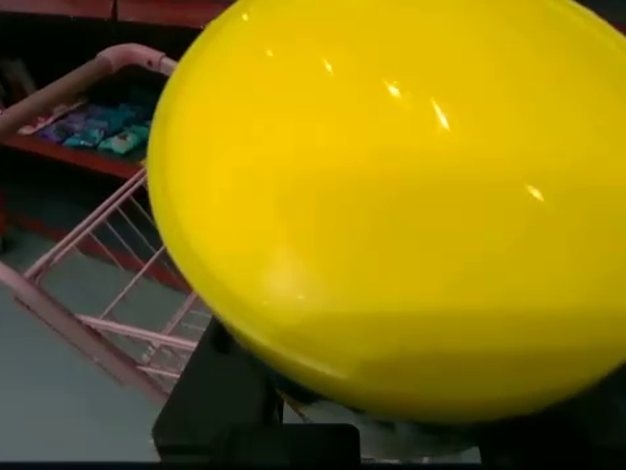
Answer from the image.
What distance separates pixel (132,306) from the camera?
[a] 1.52 meters [b] 3.07 meters
Answer:
a
How long would a straight line from pixel (121,145) to pixel (132,306) be?
[a] 0.59 meters [b] 0.94 meters
Answer:
a
How far does the camera sit from pixel (31,409)?
[a] 0.86 meters [b] 2.78 meters [c] 1.88 meters [d] 1.27 meters
Answer:
d
